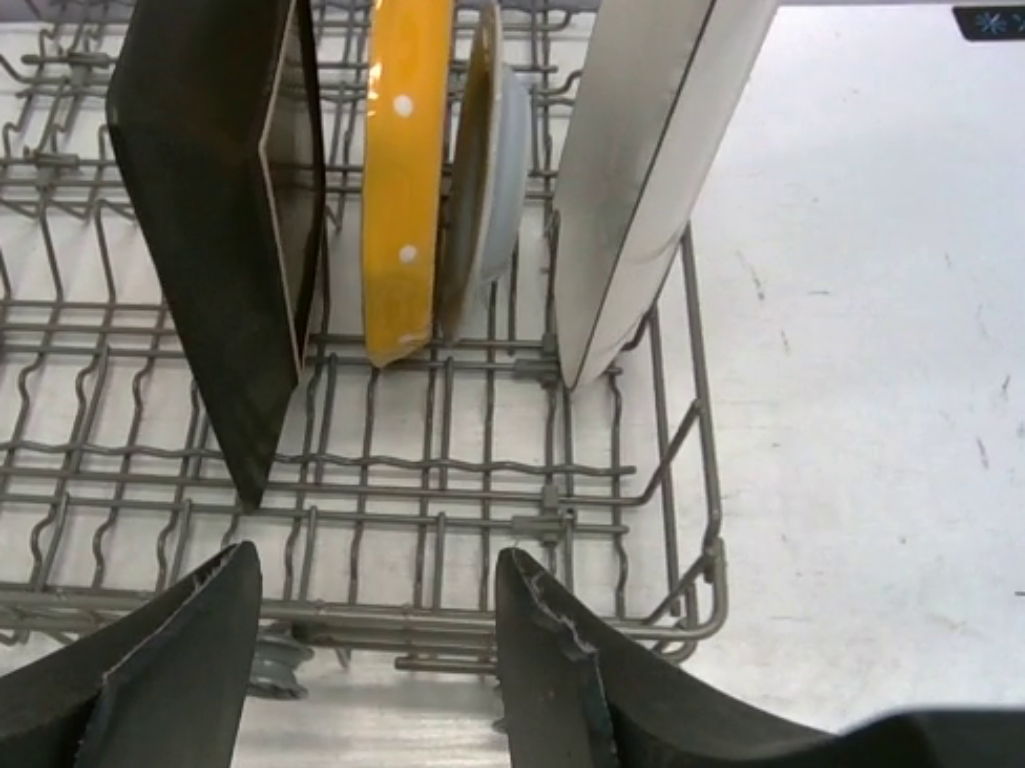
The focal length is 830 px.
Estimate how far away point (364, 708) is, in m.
0.346
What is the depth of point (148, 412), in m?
0.409
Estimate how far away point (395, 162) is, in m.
0.271
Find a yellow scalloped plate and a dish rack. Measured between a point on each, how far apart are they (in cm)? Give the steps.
Yellow scalloped plate: pixel (421, 57), depth ≈ 26.6 cm
Dish rack: pixel (38, 485), depth ≈ 39.2 cm
Gap in the image plane ≈ 22.9 cm
Depth gap = 39.2 - 26.6 = 12.6 cm
Straight-line distance = √(gap in the image plane² + depth gap²) = √(22.9² + 12.6²) = 26.1 cm
